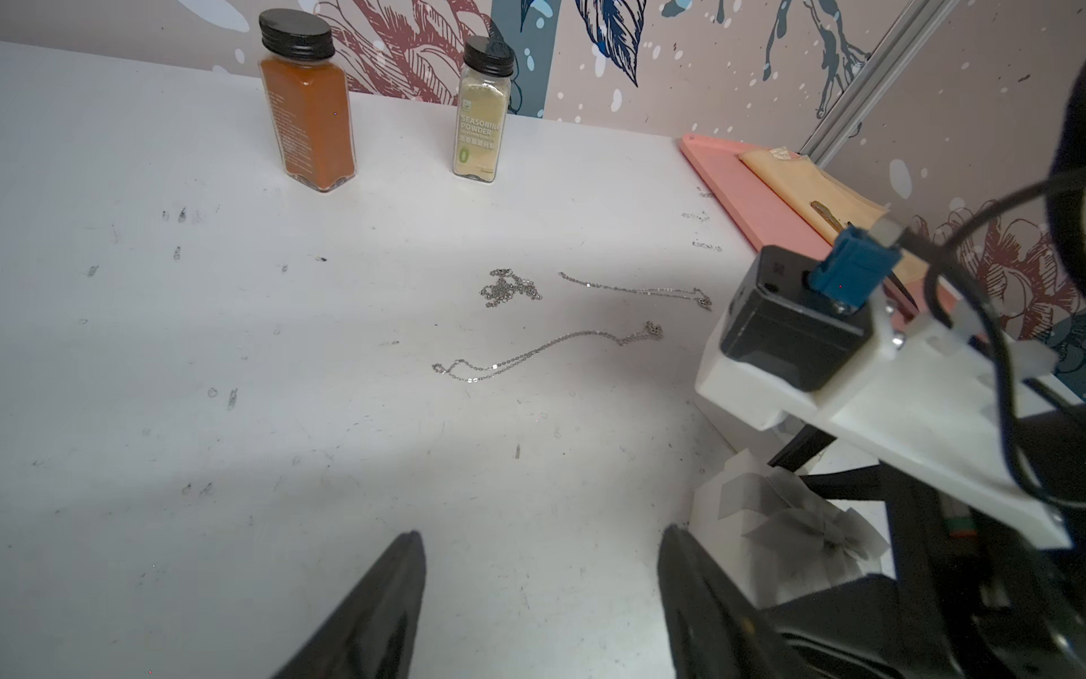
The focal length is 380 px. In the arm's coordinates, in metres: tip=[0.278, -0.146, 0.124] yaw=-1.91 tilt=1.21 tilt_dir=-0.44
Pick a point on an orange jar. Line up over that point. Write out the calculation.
Orange jar: pixel (305, 111)
Spot straight below the gripper: (476, 616)
Offset right in the image ~ -0.161 m
Offset up in the image ~ 0.264 m
Image right, in the arm's axes = (cos(yaw), sin(yaw)) = (cos(-1.91), sin(-1.91)) = (-0.333, -0.943)
Image up, in the arm's axes = (-sin(yaw), cos(yaw)) = (0.943, -0.333)
Move = offset right * image right + offset up * image up = -0.161 * (-0.333, -0.943) + 0.264 * (0.943, -0.333) = (0.303, 0.064) m
Goal = tip + move = (0.278, -0.146) + (0.303, 0.064) = (0.581, -0.082) m
Distance to move = sqrt(0.303**2 + 0.064**2) = 0.310 m
Lined up to begin with (within 0.02 m)? 0.310 >= 0.02, so no
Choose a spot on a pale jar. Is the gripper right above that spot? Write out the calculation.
Pale jar: pixel (482, 116)
Spot straight below the gripper: (476, 616)
Offset right in the image ~ -0.042 m
Offset up in the image ~ 0.335 m
Image right, in the arm's axes = (cos(yaw), sin(yaw)) = (cos(-1.91), sin(-1.91)) = (-0.333, -0.943)
Image up, in the arm's axes = (-sin(yaw), cos(yaw)) = (0.943, -0.333)
Move = offset right * image right + offset up * image up = -0.042 * (-0.333, -0.943) + 0.335 * (0.943, -0.333) = (0.330, -0.072) m
Goal = tip + move = (0.278, -0.146) + (0.330, -0.072) = (0.608, -0.218) m
Distance to move = sqrt(0.330**2 + (-0.072)**2) = 0.338 m
Lined up (within 0.02 m)? 0.338 >= 0.02, so no
